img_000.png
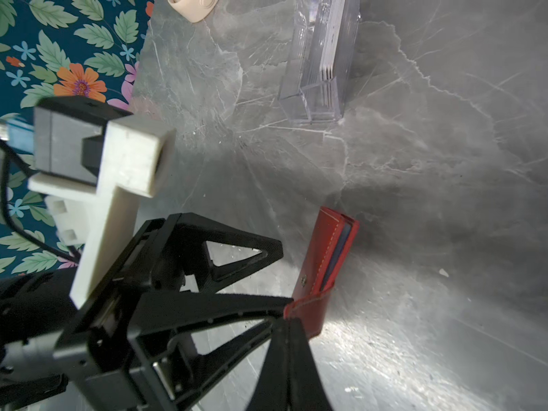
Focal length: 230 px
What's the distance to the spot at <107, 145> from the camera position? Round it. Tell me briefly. 4 inches, roughly.
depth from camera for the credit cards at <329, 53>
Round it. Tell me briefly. 6 inches.
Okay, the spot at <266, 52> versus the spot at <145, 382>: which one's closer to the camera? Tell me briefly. The spot at <145, 382>, by the look of it.
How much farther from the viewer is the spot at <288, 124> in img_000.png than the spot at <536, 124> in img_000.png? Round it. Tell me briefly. By about 5 inches.
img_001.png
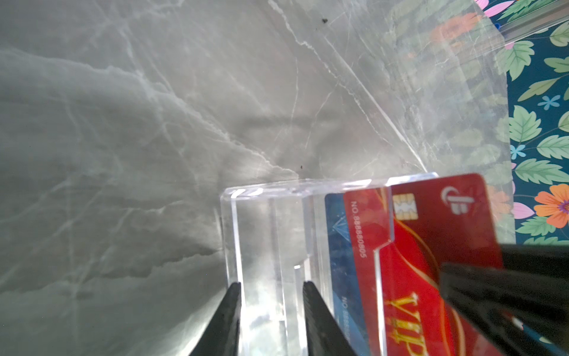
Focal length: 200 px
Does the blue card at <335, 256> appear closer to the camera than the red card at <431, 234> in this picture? No
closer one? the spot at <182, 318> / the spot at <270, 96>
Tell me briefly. The spot at <182, 318> is nearer the lens.
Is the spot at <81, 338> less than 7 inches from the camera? Yes
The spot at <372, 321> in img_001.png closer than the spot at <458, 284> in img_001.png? No
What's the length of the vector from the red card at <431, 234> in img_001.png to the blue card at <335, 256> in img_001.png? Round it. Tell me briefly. Close to 2 inches.
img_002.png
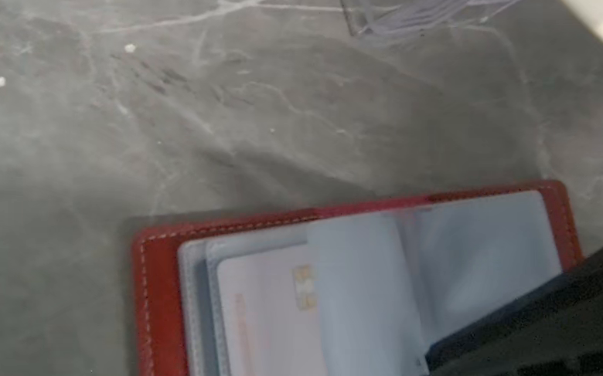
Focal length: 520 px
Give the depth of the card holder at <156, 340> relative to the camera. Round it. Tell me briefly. It's 6 inches away.
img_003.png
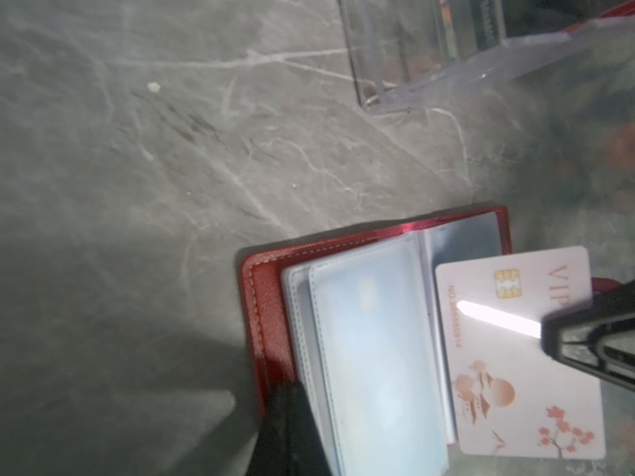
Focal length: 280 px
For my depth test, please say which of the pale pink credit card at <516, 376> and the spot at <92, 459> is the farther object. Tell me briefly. The pale pink credit card at <516, 376> lies farther out.
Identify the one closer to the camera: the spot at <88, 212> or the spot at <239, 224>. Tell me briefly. The spot at <88, 212> is nearer the lens.
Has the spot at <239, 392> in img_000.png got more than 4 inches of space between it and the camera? Yes
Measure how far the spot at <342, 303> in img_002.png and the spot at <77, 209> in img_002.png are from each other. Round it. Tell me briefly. Around 3 inches.
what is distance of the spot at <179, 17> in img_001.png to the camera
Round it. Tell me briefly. It's roughly 4 inches from the lens.
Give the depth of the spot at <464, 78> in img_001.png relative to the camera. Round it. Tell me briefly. Maybe 13 inches.
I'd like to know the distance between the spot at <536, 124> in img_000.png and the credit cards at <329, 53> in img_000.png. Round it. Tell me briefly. It comes to 5 inches.
